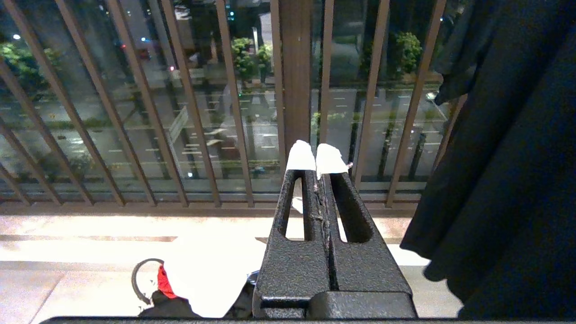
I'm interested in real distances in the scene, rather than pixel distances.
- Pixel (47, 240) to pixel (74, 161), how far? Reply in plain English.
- About 471 mm apart.
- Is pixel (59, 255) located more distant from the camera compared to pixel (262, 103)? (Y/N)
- Y
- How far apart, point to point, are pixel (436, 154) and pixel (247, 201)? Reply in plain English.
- approx 683 mm
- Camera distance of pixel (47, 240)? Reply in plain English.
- It's 1225 mm away.
